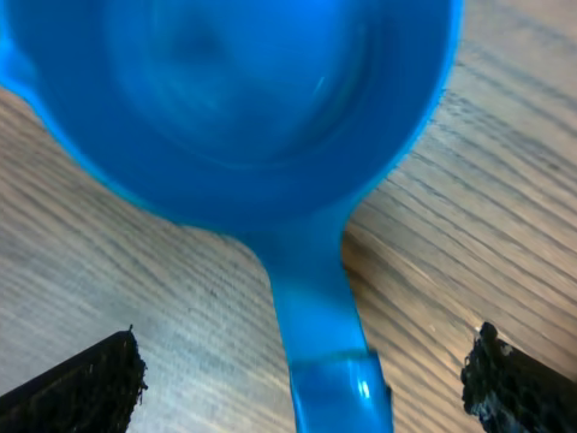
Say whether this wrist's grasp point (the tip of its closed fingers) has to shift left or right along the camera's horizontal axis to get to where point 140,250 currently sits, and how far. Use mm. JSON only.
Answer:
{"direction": "left", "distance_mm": 56}

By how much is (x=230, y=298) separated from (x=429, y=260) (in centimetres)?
7.4

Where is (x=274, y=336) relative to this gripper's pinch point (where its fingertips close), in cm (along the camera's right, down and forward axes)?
(-1.0, 1.2, 5.4)

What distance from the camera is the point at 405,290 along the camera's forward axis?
5.67 inches

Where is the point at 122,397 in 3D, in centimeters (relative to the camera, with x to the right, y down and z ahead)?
(-3.8, 4.1, 9.0)

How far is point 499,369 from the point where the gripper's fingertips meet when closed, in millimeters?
43

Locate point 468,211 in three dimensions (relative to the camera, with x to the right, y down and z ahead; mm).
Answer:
(64, -2, 136)

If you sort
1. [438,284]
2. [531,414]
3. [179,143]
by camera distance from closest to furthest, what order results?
[531,414] → [179,143] → [438,284]

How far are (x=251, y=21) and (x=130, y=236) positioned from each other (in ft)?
0.264

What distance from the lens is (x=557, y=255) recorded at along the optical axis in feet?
0.463

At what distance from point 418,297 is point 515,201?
0.049m

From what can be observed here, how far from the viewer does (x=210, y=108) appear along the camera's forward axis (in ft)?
0.407

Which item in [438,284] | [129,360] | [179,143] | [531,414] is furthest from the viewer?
[438,284]

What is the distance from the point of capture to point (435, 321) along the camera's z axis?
14.8 cm

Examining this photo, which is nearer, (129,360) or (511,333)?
(129,360)

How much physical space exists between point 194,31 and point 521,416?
0.423 feet

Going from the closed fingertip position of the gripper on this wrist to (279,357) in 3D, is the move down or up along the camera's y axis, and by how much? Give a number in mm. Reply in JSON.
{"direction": "down", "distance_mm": 21}

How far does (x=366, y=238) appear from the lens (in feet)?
0.453

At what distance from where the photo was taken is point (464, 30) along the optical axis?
11.9 centimetres

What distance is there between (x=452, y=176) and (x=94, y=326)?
139 mm

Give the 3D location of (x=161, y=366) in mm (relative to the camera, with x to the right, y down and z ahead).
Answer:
(-48, 57, 152)

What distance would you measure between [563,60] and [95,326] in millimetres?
186

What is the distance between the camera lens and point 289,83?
4.82 inches

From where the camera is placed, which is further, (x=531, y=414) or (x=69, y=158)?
(x=69, y=158)

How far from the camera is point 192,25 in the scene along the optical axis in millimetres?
118

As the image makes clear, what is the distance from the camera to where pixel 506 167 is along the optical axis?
0.132 m

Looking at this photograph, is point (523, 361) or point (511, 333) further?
point (511, 333)
